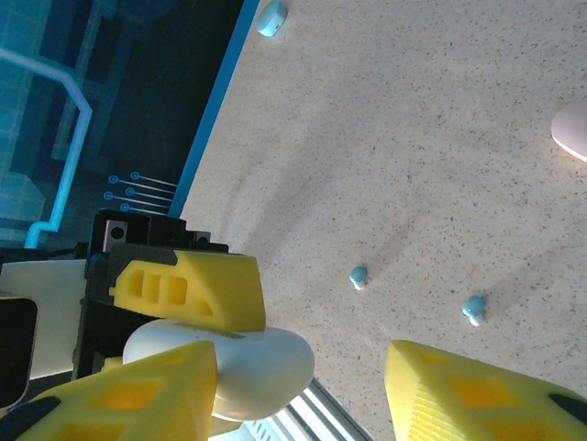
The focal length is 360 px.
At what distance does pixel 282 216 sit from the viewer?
553 millimetres

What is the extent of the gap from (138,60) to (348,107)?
43.6 centimetres

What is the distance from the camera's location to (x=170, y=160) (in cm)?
79.0

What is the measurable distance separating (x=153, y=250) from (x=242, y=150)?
53.8 cm

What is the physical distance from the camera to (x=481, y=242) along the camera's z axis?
35.1 centimetres

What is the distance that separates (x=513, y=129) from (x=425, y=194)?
104 millimetres

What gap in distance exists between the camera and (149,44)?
673 millimetres

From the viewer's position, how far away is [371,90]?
472mm

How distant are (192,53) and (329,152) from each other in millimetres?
418

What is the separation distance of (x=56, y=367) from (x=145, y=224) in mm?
74

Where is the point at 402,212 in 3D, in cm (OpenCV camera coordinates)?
(12.4, -1.3, 41.5)

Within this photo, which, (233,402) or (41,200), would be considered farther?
(41,200)

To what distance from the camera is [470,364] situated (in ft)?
0.243

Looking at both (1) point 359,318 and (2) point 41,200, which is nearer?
(1) point 359,318

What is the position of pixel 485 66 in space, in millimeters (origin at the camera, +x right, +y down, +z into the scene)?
(200, -165, 373)

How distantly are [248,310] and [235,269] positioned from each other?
0.050 feet

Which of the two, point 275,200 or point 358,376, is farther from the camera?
point 275,200

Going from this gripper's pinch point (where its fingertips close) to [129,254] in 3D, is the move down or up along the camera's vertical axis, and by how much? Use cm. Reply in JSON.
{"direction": "up", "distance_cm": 2.3}

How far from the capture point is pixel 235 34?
740mm

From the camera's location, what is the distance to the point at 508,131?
34.9 centimetres

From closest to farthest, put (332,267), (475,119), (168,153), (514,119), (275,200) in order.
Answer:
(514,119) → (475,119) → (332,267) → (275,200) → (168,153)

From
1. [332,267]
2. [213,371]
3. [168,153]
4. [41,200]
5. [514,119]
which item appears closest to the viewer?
[213,371]

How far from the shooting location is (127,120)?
2.309 ft

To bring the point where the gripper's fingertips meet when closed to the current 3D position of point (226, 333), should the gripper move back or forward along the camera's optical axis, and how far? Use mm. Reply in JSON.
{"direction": "forward", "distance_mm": 20}

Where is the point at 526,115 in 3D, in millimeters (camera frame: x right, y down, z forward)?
(222, -104, 340)

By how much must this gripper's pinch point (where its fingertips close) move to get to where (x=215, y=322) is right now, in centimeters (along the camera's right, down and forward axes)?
(-2.7, -0.2, 2.5)

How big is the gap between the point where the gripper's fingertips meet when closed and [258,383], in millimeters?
16
